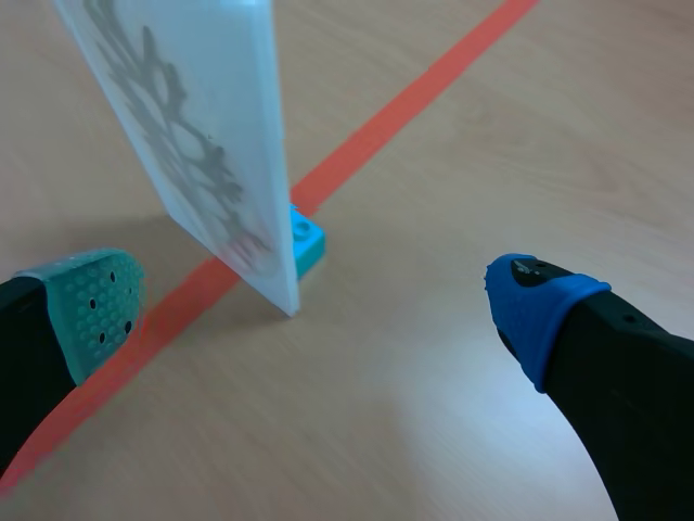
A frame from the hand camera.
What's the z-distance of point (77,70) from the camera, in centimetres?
28.7
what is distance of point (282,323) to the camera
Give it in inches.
7.8
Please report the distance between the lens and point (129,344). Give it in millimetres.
194
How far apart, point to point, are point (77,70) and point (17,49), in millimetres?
54
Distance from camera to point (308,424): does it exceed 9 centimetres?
Yes
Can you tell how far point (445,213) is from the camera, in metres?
0.230
